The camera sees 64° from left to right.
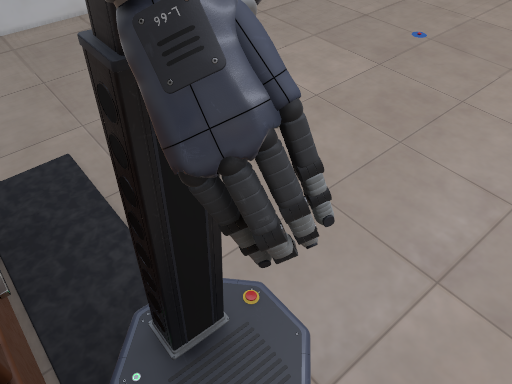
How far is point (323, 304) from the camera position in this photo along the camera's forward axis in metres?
1.432

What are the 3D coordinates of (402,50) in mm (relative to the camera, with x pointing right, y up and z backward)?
(1026, 991, -2843)

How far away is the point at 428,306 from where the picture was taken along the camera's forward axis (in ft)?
4.675

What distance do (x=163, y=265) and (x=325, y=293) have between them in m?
0.821

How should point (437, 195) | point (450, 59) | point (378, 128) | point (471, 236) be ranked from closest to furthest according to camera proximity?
point (471, 236)
point (437, 195)
point (378, 128)
point (450, 59)

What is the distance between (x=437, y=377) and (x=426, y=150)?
1.154 meters

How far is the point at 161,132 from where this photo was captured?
20.8 centimetres

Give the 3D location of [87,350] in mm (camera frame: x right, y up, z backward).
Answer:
(-540, -508, -1301)

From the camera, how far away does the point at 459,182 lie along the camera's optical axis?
1.878m

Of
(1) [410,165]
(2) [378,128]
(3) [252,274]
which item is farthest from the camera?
(2) [378,128]

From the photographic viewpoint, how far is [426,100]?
237.9cm

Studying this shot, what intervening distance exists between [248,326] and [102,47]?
81.8 cm

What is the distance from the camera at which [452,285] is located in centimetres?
148.5

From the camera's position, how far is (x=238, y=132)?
0.199 meters

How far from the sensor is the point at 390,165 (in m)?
1.965

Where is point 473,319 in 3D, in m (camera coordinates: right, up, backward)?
(0.744, -0.436, -1.389)

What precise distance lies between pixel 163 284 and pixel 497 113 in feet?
7.245

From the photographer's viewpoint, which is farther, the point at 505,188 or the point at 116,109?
the point at 505,188

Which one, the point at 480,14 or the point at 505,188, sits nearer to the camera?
the point at 505,188

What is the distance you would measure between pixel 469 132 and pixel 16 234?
7.279ft

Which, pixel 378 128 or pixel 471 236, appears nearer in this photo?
pixel 471 236

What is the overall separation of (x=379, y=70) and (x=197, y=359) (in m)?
2.229

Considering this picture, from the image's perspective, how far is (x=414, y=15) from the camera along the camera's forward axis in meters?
3.289
